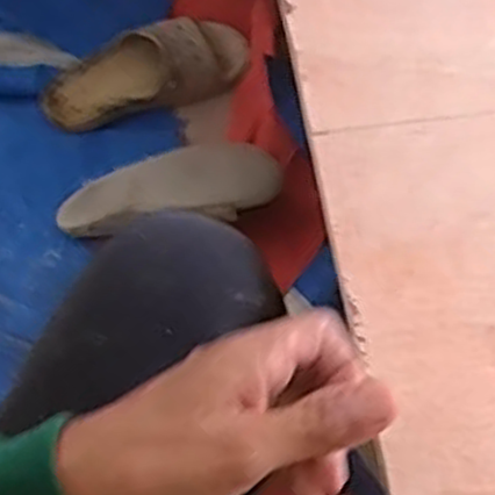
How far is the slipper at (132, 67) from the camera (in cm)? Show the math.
Edges: (41, 96), (248, 43)
Physical span across the line of sight ≈ 26.9 cm
Span in pixels = √((248 − 41)² + (96 − 43)²) = 214 px
Focal length ≈ 870 px
Distance from the camera = focal length × physical span / span in pixels = 870 × 26.9 / 214 = 109.4 cm
